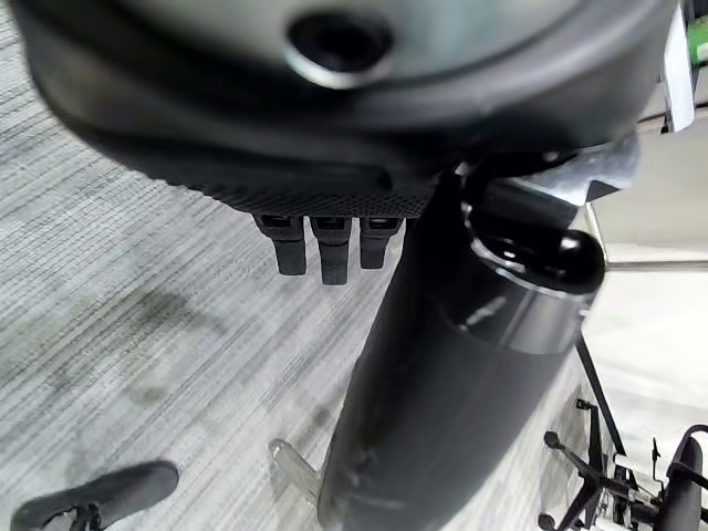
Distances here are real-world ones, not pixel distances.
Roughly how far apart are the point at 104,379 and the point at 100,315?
9.5cm

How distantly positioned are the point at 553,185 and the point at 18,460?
2.227ft

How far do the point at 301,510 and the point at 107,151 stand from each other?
0.846 m

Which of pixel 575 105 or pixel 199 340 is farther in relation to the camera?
pixel 199 340

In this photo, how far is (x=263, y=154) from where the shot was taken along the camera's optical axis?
0.058m

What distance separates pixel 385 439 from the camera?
0.078 m

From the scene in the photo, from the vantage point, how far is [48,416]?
1.493 feet

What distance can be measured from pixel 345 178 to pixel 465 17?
3.2cm

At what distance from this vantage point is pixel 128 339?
1.673 ft

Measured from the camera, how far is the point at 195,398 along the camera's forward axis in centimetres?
57.1

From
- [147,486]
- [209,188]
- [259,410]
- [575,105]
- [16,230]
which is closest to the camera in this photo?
[575,105]

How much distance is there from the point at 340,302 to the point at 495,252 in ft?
2.302

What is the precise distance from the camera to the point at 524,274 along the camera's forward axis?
2.35 inches

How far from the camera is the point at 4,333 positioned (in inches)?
16.73

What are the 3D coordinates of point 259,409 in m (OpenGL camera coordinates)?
(-0.216, -0.250, -0.646)

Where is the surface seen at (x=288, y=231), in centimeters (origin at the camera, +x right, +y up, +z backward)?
(-3.5, 2.0, -13.9)

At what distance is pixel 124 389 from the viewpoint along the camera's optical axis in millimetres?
508

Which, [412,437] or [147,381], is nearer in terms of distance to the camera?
[412,437]

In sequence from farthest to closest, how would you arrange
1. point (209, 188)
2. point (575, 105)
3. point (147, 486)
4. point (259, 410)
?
point (259, 410)
point (147, 486)
point (209, 188)
point (575, 105)

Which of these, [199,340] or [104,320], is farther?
[199,340]

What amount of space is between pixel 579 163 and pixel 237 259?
61.0cm

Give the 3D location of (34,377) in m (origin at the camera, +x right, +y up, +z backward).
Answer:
(-0.452, -0.132, -0.445)

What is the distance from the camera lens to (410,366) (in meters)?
0.070
